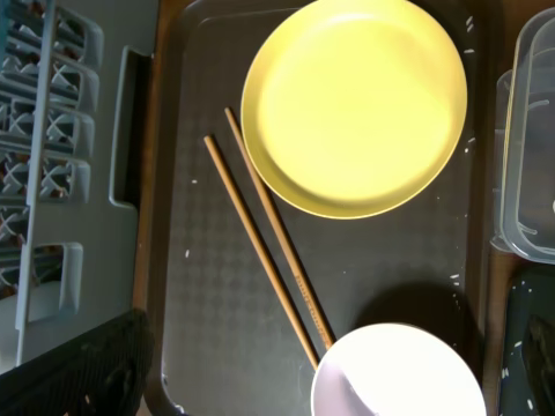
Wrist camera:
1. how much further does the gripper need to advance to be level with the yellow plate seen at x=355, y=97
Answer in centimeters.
25.6 centimeters.
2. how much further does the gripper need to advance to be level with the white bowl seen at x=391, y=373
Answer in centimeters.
14.5 centimeters.
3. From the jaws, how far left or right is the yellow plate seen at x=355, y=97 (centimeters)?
1.7 centimeters to the right.
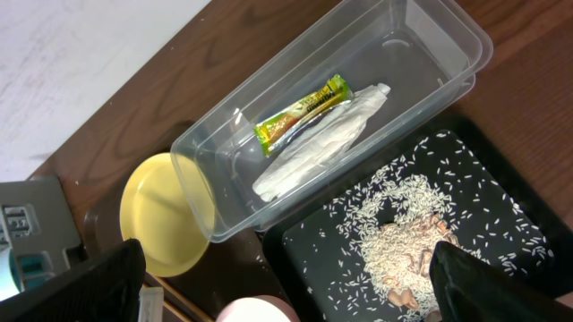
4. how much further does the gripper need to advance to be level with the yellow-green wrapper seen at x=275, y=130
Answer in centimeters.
29.0 centimeters.
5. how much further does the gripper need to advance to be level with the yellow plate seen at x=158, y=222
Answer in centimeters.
30.6 centimeters.
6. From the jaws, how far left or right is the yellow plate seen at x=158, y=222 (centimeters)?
20.3 centimeters to the left.
